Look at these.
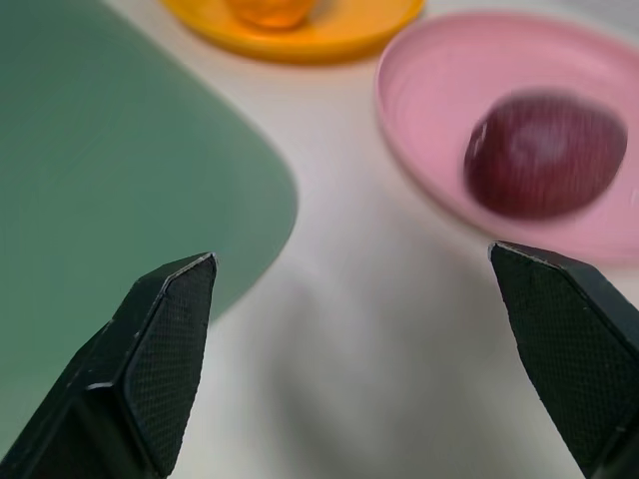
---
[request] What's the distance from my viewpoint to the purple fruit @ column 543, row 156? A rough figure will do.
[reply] approximately 16 cm
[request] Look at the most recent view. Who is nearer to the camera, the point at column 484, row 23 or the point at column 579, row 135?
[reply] the point at column 579, row 135
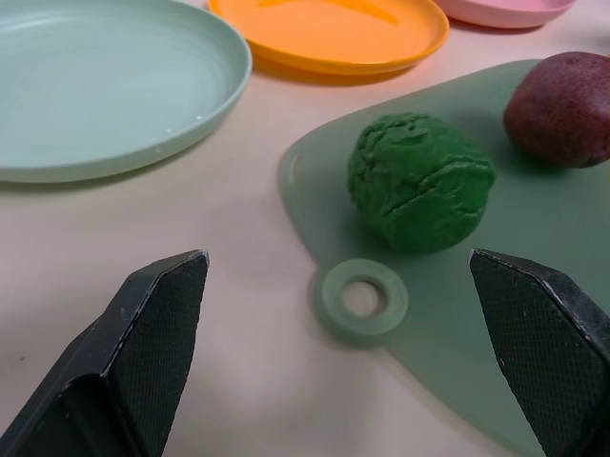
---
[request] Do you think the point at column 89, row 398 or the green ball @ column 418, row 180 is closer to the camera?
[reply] the point at column 89, row 398
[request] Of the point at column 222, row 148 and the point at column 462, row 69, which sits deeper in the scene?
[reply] the point at column 462, row 69
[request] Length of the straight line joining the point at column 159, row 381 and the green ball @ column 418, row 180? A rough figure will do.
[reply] approximately 10 cm
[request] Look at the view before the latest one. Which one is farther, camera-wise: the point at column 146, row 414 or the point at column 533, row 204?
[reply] the point at column 533, row 204
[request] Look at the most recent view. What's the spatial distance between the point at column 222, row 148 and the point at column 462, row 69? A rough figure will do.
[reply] approximately 21 cm
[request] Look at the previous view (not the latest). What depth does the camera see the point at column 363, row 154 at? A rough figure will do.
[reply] approximately 21 cm
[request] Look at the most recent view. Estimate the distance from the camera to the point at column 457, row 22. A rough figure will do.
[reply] approximately 36 cm
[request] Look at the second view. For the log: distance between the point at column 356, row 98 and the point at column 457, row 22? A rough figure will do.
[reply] approximately 19 cm
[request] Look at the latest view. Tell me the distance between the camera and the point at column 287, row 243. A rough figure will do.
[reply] approximately 17 cm
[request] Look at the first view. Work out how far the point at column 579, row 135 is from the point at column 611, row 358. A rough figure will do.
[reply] approximately 13 cm
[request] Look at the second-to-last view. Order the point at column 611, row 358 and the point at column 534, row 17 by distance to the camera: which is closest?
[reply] the point at column 611, row 358
